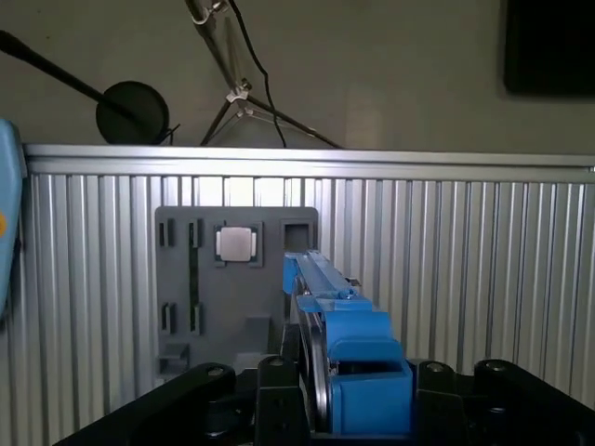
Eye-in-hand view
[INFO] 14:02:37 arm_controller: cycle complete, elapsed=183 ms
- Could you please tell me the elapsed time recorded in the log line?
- 183 ms
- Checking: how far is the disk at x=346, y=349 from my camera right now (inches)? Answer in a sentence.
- The camera's distance to the disk at x=346, y=349 comes out to 4 in.
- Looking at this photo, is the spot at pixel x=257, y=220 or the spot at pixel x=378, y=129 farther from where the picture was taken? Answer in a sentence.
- Between the spot at pixel x=257, y=220 and the spot at pixel x=378, y=129, the greater distance from the camera belongs to the spot at pixel x=378, y=129.
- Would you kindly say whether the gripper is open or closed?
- The gripper appears to be closed around a blue object.
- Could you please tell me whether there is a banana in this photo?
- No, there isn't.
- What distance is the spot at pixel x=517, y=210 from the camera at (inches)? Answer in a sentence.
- From the lens, the spot at pixel x=517, y=210 is about 19 in away.
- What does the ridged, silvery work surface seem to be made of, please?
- Metal, probably aluminium.
